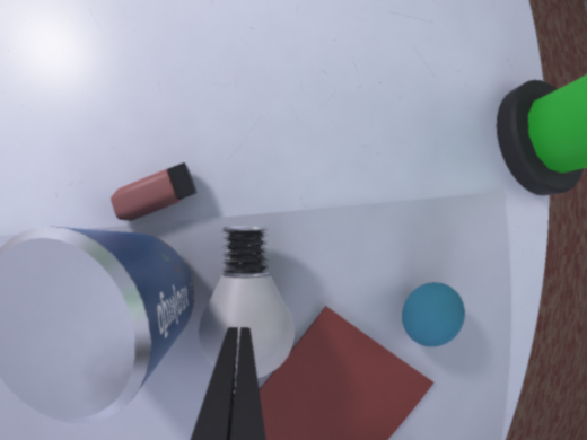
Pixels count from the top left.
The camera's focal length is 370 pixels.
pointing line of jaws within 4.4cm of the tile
No.
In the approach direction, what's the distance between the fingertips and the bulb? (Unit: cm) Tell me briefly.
Looks like 3.2cm.
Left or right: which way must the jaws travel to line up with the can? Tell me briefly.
Left, judging by the image.
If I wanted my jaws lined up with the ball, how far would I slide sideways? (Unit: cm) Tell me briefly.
Something like 10.5cm right.
